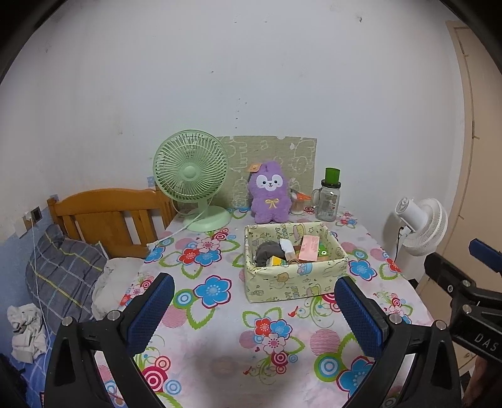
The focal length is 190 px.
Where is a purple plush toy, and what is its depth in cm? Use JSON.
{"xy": [267, 185], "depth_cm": 64.8}
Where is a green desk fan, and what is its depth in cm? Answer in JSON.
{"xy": [190, 162], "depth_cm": 47.6}
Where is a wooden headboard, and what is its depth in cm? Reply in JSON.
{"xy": [96, 210], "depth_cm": 72.8}
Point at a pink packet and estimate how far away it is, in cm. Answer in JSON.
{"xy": [309, 248], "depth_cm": 40.5}
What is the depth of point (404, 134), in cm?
62.9
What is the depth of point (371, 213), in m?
0.810
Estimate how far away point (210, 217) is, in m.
0.671
